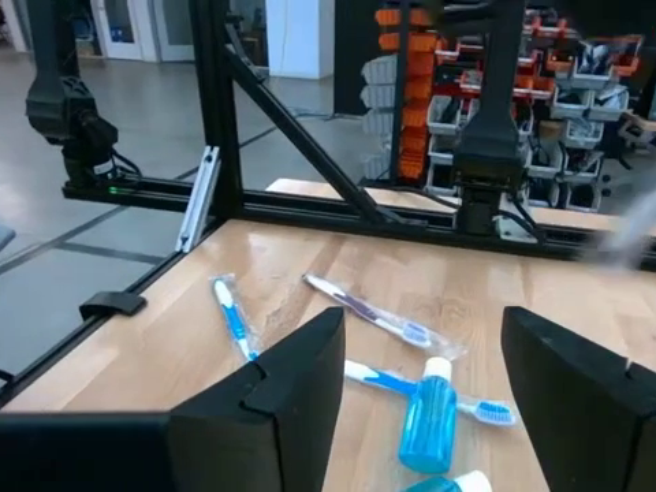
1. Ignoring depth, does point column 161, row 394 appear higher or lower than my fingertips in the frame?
lower
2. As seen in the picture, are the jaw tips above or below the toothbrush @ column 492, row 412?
above
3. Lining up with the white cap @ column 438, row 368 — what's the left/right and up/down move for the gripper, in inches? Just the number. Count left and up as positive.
(-1.4, -6.5)
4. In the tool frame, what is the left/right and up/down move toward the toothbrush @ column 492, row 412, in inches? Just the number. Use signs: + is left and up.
(-3.0, -7.2)
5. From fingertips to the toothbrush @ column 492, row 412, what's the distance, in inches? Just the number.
10.4
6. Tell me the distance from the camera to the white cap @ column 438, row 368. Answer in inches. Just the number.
14.3
